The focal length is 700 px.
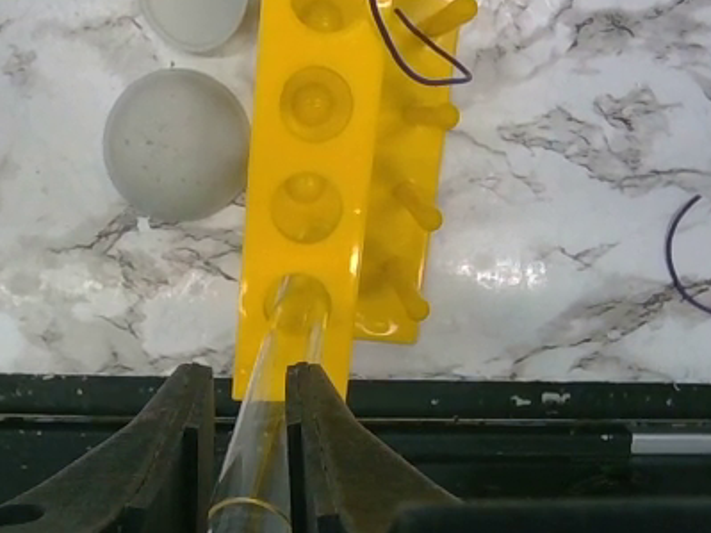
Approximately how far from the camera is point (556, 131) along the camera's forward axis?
0.311 m

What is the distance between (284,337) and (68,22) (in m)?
0.171

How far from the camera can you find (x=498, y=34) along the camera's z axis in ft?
0.985

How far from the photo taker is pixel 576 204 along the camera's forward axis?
0.319m

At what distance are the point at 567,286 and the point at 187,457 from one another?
0.816ft

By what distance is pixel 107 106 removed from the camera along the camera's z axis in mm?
295

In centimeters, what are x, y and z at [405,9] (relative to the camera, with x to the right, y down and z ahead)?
(1.9, -10.0, 28.0)

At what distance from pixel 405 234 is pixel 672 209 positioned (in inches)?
4.75

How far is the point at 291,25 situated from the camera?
8.09 inches

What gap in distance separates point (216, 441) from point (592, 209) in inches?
8.01

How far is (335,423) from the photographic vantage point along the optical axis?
0.350ft

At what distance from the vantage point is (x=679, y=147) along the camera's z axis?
0.316m

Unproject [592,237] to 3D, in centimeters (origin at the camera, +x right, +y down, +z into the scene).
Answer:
(10.4, -1.2, 32.2)

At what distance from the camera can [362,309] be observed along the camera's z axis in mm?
304

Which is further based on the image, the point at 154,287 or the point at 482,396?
the point at 482,396

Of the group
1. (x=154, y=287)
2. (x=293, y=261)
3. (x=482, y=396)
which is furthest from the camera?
(x=482, y=396)

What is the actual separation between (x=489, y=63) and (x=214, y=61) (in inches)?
4.54

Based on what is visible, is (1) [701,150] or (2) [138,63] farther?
(1) [701,150]

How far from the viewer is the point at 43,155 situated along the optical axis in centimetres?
29.7

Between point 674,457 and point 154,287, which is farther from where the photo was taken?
point 674,457

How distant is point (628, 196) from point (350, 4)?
0.564ft

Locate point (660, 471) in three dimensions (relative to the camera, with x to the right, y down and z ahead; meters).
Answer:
(0.145, 0.099, 0.347)

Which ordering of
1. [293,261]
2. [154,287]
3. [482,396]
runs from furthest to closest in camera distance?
[482,396] > [154,287] > [293,261]
